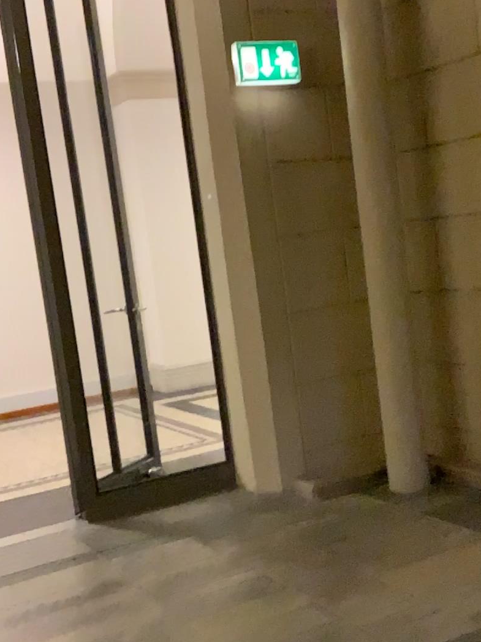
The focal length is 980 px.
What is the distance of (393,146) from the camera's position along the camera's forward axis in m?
4.85

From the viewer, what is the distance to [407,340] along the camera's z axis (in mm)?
4954

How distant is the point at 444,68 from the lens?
4.85 metres

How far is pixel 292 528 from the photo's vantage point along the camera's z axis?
463 cm

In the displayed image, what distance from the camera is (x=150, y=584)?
4.09 m

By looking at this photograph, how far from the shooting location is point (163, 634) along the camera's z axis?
11.7 feet

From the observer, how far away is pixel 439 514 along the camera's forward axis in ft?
15.2

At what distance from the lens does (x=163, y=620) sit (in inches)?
145

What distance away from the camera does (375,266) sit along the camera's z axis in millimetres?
4884
